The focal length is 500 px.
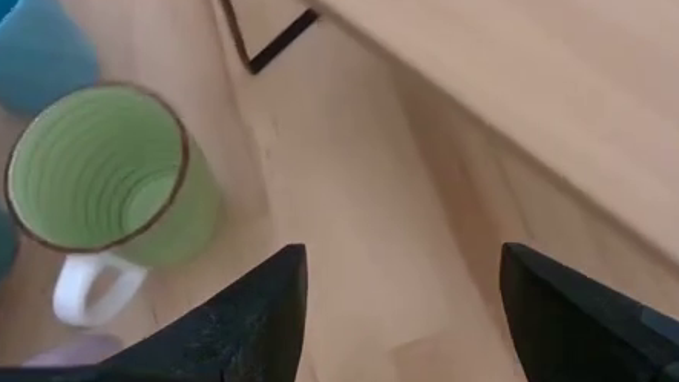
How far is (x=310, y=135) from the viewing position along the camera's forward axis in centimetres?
35.9

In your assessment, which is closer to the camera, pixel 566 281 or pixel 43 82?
pixel 566 281

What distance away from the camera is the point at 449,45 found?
210 mm

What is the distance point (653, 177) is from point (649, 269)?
16.4cm

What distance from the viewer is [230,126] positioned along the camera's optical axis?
364mm

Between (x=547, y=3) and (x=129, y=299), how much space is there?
293mm

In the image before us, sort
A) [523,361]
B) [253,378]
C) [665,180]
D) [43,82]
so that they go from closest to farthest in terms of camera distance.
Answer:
1. [253,378]
2. [523,361]
3. [665,180]
4. [43,82]

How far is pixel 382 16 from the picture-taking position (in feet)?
0.709

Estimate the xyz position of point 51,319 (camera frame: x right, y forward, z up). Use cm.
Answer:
(-18.2, 32.4, -8.1)

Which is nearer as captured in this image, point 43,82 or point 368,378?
point 368,378

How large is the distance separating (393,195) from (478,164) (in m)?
0.065

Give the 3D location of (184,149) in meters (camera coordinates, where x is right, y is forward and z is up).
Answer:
(-0.074, 0.242, 0.020)

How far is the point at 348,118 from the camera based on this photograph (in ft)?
1.187

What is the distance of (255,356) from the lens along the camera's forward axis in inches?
2.79

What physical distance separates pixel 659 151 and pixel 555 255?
146mm

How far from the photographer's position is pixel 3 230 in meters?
0.331

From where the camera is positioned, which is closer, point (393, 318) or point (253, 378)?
point (253, 378)

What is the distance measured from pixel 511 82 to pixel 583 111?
3.1 cm

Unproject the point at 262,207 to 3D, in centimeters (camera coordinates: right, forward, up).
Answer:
(-5.2, 34.3, -1.1)

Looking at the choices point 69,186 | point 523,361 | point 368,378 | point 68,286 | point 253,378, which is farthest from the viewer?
point 368,378

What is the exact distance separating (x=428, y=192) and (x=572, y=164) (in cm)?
15.4

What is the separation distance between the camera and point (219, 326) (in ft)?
0.226

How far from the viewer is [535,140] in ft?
0.639
